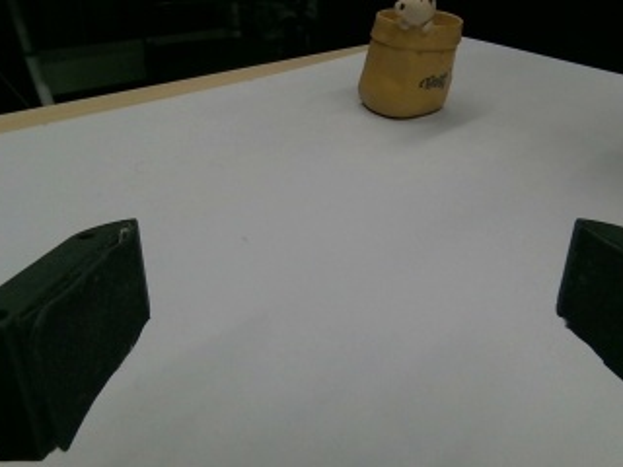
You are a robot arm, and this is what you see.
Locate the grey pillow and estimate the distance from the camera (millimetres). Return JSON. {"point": null, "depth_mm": null}
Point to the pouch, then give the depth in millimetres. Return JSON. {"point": [409, 63], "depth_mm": 345}
